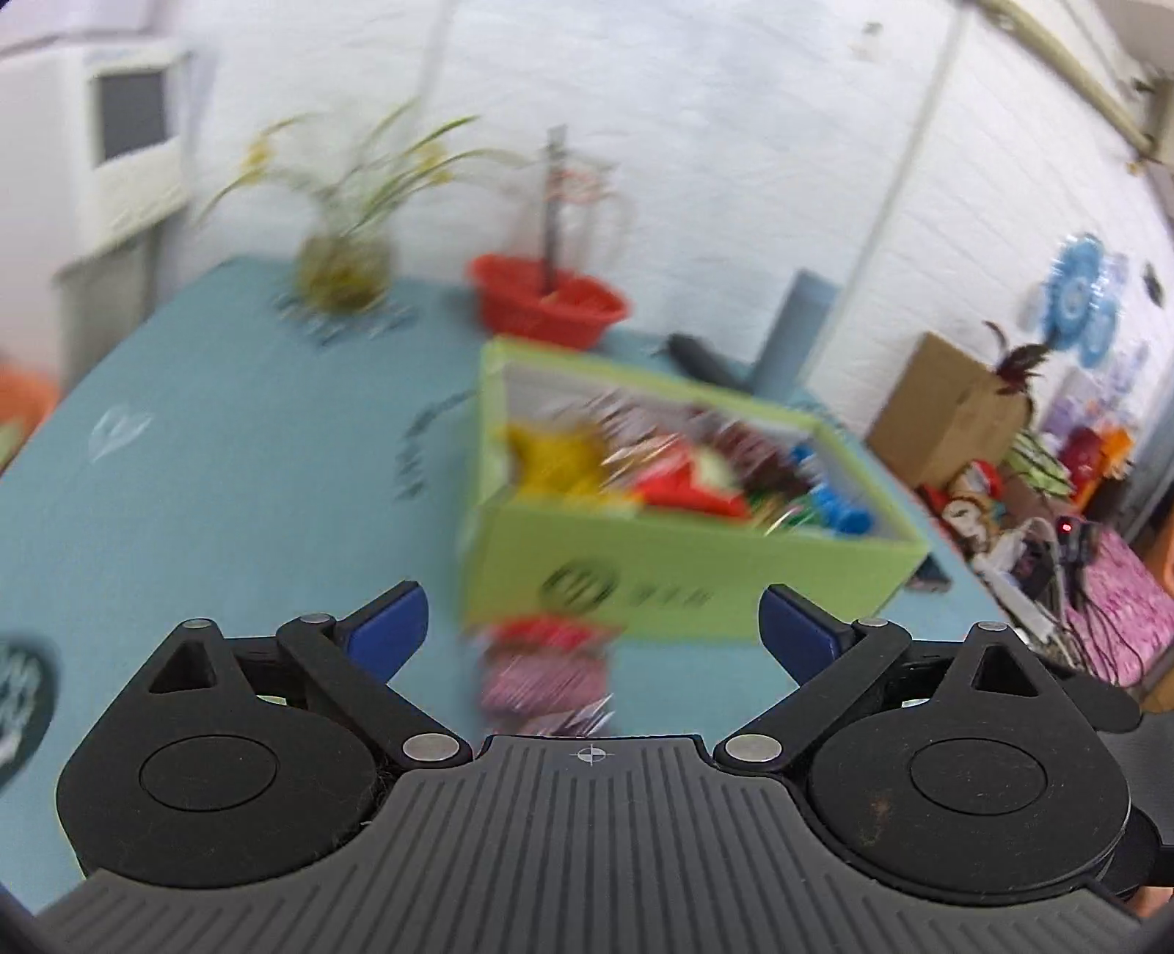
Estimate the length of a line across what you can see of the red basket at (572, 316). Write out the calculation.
Actual size ≈ 15.7 cm
Opposite edges: (477, 288), (623, 318)
Size in pixels = √((623 − 477)² + (318 − 288)²) = 149 px
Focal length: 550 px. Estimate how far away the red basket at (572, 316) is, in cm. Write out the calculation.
Distance = focal length × actual size ÷ size in pixels = 550 × 15.7 ÷ 149 = 58.0 cm
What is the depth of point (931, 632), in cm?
39.2
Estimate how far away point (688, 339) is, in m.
0.713
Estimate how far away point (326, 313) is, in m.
0.494
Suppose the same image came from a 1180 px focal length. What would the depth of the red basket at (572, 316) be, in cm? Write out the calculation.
Distance = focal length × actual size ÷ size in pixels = 1180 × 15.7 ÷ 149 = 124.3 cm
